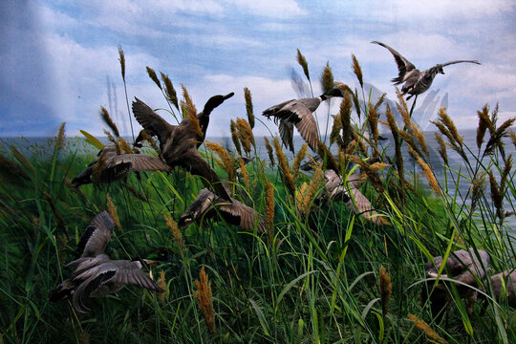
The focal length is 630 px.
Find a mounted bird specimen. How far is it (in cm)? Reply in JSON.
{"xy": [98, 268], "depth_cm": 383.4}
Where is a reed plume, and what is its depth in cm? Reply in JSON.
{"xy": [205, 300], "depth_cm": 309.1}
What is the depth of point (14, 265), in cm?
548.0
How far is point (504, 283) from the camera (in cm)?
387.9
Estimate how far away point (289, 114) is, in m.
4.854
